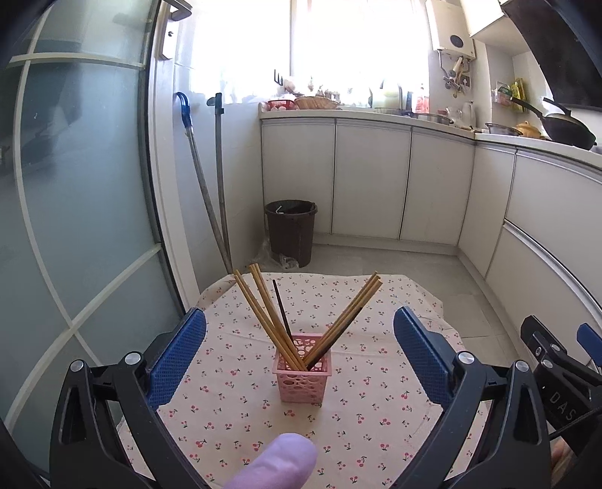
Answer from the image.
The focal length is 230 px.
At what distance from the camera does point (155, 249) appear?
about 39.7 centimetres
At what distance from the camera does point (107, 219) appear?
about 27.7 centimetres
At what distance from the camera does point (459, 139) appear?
about 94.2 centimetres
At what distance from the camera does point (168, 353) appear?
about 7.1 centimetres
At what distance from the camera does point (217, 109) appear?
about 55.2 centimetres
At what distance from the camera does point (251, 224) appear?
about 118.0 centimetres
